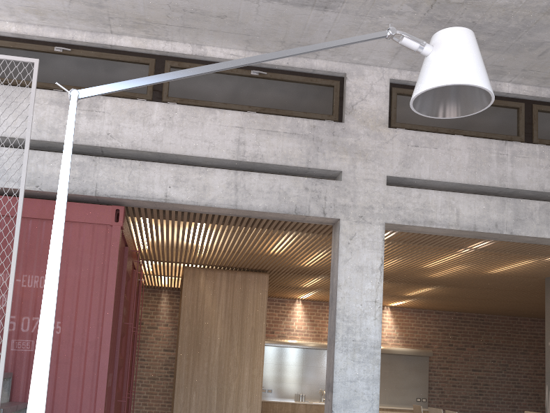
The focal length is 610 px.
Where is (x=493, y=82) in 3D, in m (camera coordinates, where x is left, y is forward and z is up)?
(-2.62, 7.76, 1.46)

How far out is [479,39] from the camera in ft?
22.7

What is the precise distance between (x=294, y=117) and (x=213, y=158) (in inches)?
41.5

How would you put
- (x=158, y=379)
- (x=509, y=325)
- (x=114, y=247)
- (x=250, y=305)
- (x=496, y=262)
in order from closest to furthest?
(x=114, y=247) < (x=496, y=262) < (x=250, y=305) < (x=158, y=379) < (x=509, y=325)

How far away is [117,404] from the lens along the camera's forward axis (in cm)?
761

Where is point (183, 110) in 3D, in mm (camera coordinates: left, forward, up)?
(1024, 7014, 1066)

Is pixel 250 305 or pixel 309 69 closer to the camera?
pixel 309 69

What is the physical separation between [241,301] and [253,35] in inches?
194

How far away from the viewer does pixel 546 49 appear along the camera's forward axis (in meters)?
7.05

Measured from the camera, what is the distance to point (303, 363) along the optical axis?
13.9 metres

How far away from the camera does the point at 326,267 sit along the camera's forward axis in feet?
33.3

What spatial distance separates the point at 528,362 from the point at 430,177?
398 inches

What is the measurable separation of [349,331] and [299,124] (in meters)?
2.43

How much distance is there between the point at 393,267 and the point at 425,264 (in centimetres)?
58

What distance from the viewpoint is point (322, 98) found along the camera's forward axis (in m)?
7.45

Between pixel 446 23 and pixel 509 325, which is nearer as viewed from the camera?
pixel 446 23

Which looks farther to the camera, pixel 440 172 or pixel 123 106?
pixel 440 172

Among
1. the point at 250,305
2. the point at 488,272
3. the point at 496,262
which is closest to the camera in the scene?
the point at 496,262

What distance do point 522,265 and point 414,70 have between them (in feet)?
11.3

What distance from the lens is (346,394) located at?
651cm

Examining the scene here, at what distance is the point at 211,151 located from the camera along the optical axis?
273 inches

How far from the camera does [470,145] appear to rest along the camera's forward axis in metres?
7.50

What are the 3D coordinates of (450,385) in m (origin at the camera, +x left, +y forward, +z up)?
(-4.32, 14.79, -4.38)
